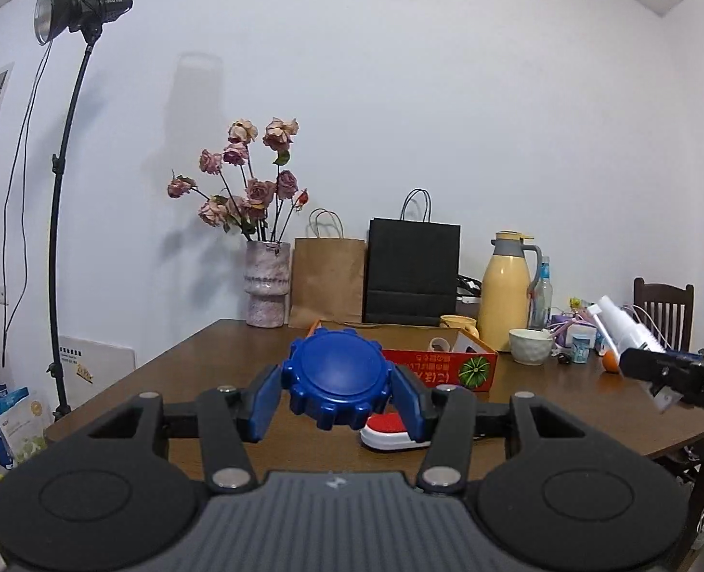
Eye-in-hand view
Q: In this image, is the brown table near 186,373 over 9 inches away from the camera? (Y/N)
A: Y
Q: Report the depth value at the black paper bag near 412,272.
A: Close to 38.3 inches.
Q: What is the direct line distance between the black paper bag near 412,272 and the brown table near 186,373?
A: approx 25.2 inches
Q: Estimate the distance between the camera and the light stand near 55,204.
A: Somewhere near 27.5 inches.
Q: If I drew a straight line from the brown paper bag near 328,281 to the spot at pixel 180,157, how long would it be?
A: That's roughly 25.3 inches.
Q: I'd like to know the distance between the round blue ridged lid near 335,378 and the yellow thermos near 506,291.
A: It's about 32.0 inches.
Q: From the camera's point of view, which is nearer: the spot at pixel 190,36 or the yellow thermos near 506,291?
A: The yellow thermos near 506,291 is closer.
Q: Along the camera's depth axis, how much farther is the red cardboard box near 441,366 than the round blue ridged lid near 335,378?
A: 16.6 inches, approximately.
